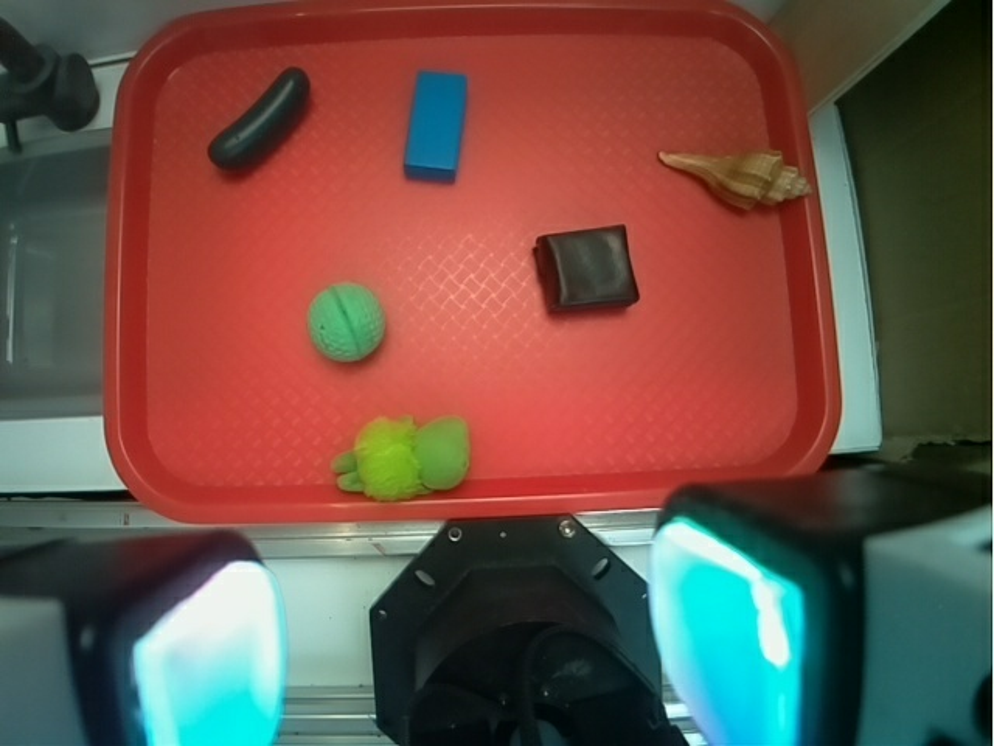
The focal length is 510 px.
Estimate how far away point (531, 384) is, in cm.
28.8
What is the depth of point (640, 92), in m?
0.30
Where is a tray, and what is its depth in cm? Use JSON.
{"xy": [468, 421], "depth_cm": 28.6}
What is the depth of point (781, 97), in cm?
29.6
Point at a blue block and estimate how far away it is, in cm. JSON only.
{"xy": [437, 126], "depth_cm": 28.1}
